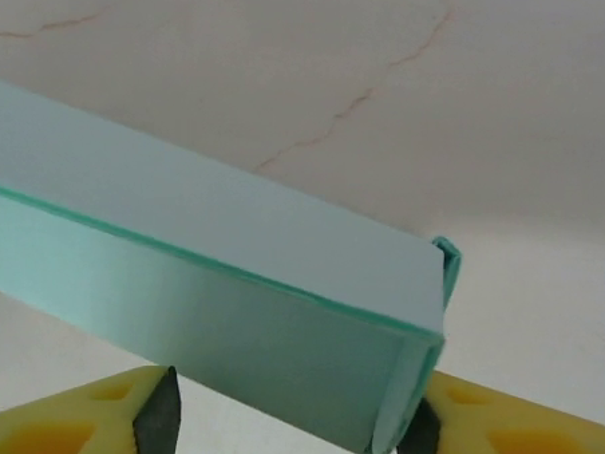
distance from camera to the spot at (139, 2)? ~8.7 inches
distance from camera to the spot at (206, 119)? ~8.3 inches
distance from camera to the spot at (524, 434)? ~2.9 inches
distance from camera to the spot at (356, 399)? ~3.3 inches
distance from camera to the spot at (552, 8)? ~7.8 inches
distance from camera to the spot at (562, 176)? ~7.6 inches
